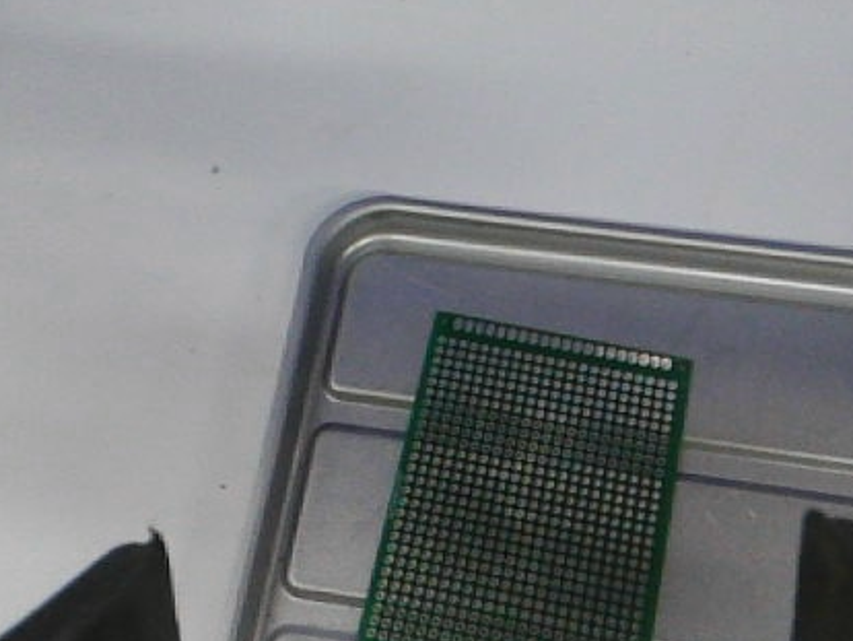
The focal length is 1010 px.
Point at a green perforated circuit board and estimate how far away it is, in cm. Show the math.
Pixel: (520, 559)
Edge pixels: (396, 486), (664, 545)
Size in pixels = sqrt((664 - 396)^2 + (545 - 486)^2) = 274 px
True size ≈ 5.9 cm
Distance = focal length * true size / size in pixels = 1010 * 5.9 / 274 = 21.7 cm
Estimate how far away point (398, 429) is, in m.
0.230
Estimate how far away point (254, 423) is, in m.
0.234
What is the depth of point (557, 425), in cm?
22.9
